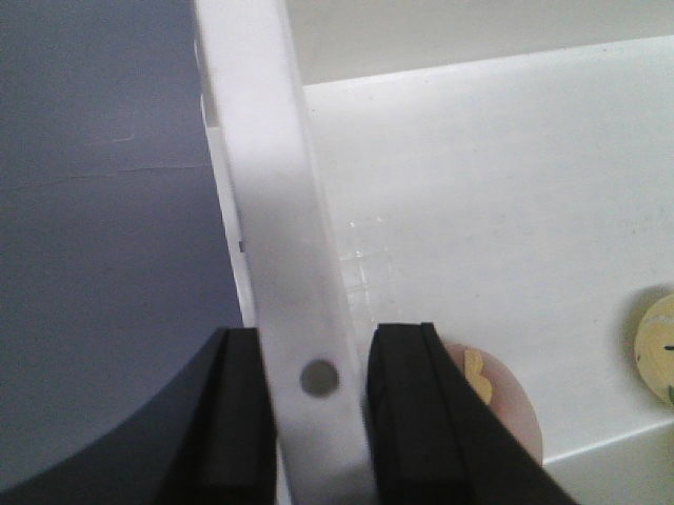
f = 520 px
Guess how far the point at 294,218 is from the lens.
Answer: 3.3 in.
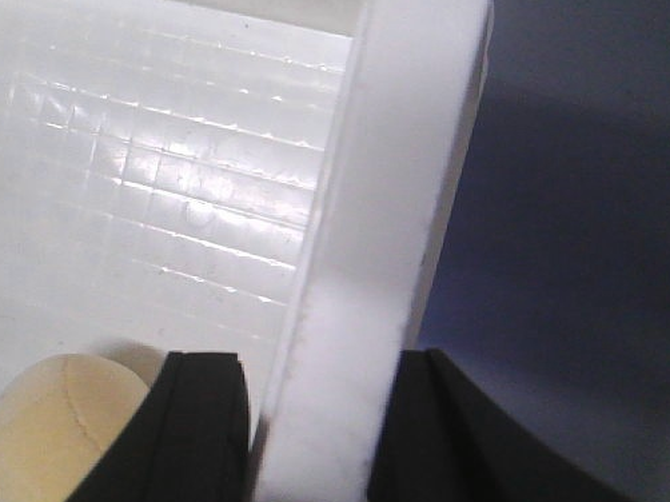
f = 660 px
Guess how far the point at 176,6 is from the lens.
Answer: 12.5 in.
